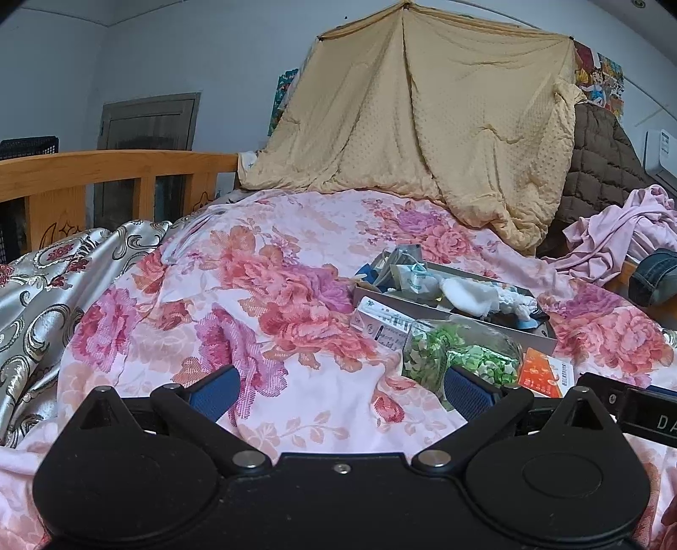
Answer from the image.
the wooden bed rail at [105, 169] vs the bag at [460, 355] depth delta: 3 inches
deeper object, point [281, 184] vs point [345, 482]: point [281, 184]
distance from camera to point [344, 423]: 9 inches
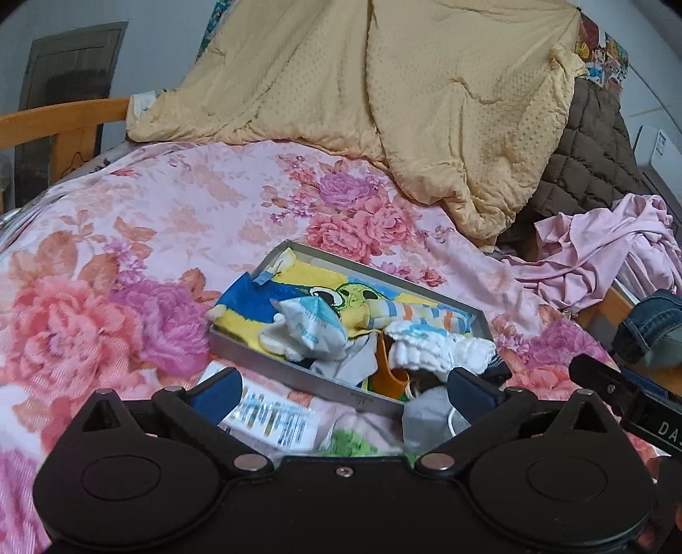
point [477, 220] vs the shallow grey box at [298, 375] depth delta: 16 inches
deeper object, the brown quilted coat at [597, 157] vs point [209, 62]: point [209, 62]
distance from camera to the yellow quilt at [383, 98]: 31 inches
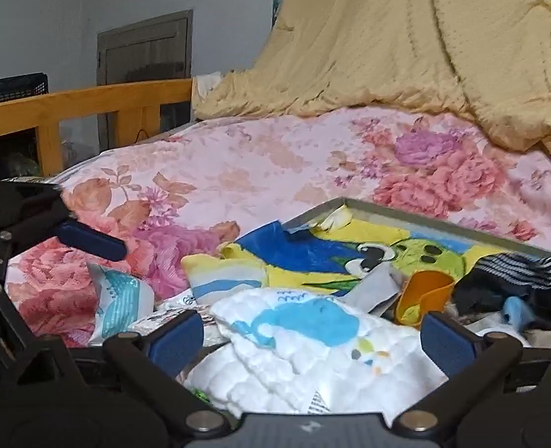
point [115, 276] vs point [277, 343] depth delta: 4 inches
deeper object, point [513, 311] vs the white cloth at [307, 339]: point [513, 311]
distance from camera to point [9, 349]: 5 inches
